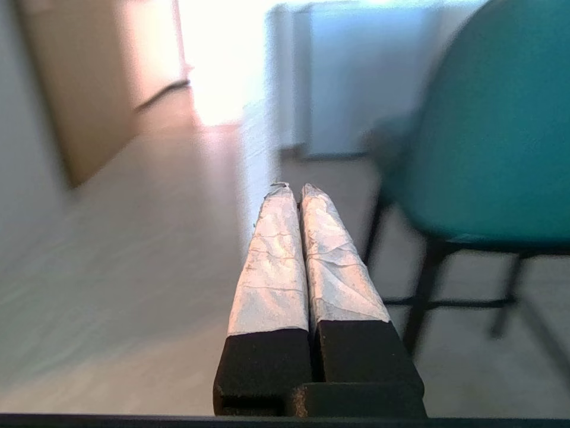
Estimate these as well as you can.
Input: Which is nearer to us in this shot, the surface at (x=300, y=175) or the surface at (x=208, y=293)?
Output: The surface at (x=208, y=293)
Input: What is the true 3D distance from the teal stool at pixel (x=528, y=119) to the surface at (x=300, y=175)?
Output: 1.65 meters
Input: The teal stool at pixel (x=528, y=119) closer than 0.16 meters to the lens? Write 1 for yes and 0 for no.
Output: 0
Input: I need to know which is nearer the camera, the surface at (x=335, y=150) or the surface at (x=210, y=127).
Output: The surface at (x=335, y=150)
Input: Please report the distance between the lens and the surface at (x=383, y=65).
Output: 2.01 meters
Input: please estimate depth for the surface at (x=338, y=21)
Output: 1.87 meters
Input: Looking at this photo, what's the depth of the surface at (x=97, y=110)?
Output: 2.12 meters
